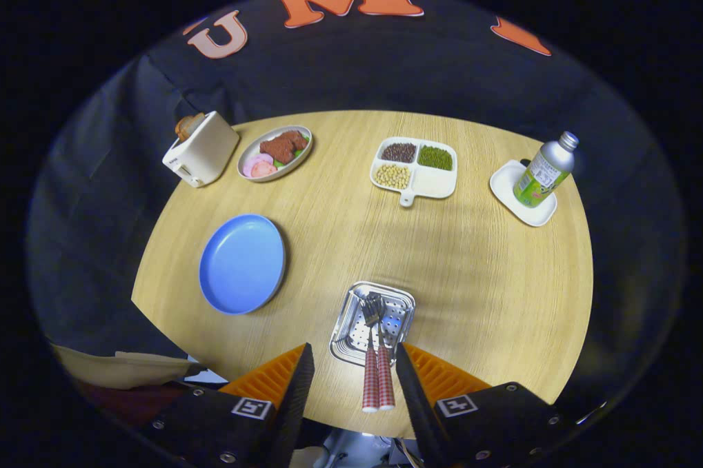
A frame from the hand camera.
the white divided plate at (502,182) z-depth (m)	0.34
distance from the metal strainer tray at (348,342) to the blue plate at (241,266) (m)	0.25
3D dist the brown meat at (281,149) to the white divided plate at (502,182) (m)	0.47
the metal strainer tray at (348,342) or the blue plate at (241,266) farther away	blue plate
